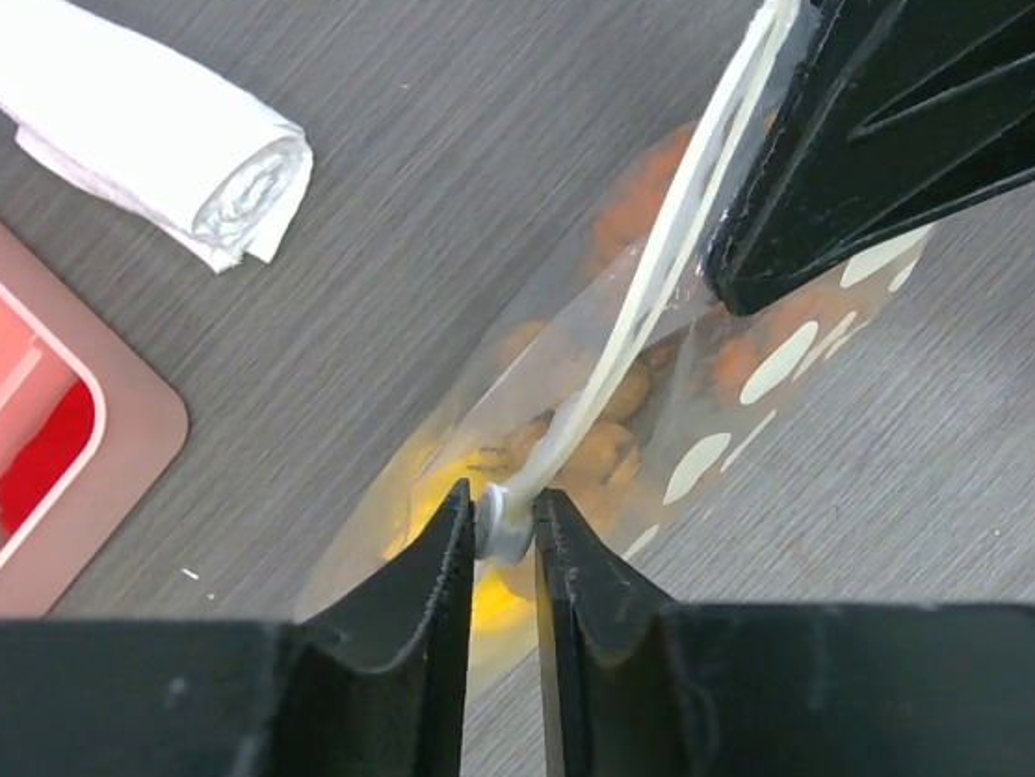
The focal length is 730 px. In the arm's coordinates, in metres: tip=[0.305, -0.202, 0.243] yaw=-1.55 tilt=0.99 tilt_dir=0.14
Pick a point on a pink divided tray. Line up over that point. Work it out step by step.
Pink divided tray: pixel (15, 339)
Where the gripper would land: (511, 496)
Error right in the picture ≈ -0.318 m
Error up in the picture ≈ 0.082 m
Picture right, in the arm's axes = (cos(yaw), sin(yaw)) = (cos(-1.55), sin(-1.55)) = (0.021, -1.000)
Picture up, in the arm's axes = (-sin(yaw), cos(yaw)) = (1.000, 0.021)
Move = error right * picture right + error up * picture up = -0.318 * (0.021, -1.000) + 0.082 * (1.000, 0.021) = (0.075, 0.320) m
Goal = tip + move = (0.305, -0.202) + (0.075, 0.320) = (0.380, 0.118) m
Length of the move = sqrt(0.075^2 + 0.320^2) = 0.329 m
Lined up before the move (within 0.02 m)? 0.329 >= 0.02, so no
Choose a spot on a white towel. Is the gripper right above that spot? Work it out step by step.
White towel: pixel (119, 114)
Where the gripper would land: (511, 496)
Error right in the picture ≈ -0.228 m
Error up in the picture ≈ 0.185 m
Picture right, in the arm's axes = (cos(yaw), sin(yaw)) = (cos(-1.55), sin(-1.55)) = (0.021, -1.000)
Picture up, in the arm's axes = (-sin(yaw), cos(yaw)) = (1.000, 0.021)
Move = error right * picture right + error up * picture up = -0.228 * (0.021, -1.000) + 0.185 * (1.000, 0.021) = (0.180, 0.232) m
Goal = tip + move = (0.305, -0.202) + (0.180, 0.232) = (0.485, 0.030) m
Length of the move = sqrt(0.180^2 + 0.232^2) = 0.294 m
Lined up (within 0.02 m)? 0.294 >= 0.02, so no
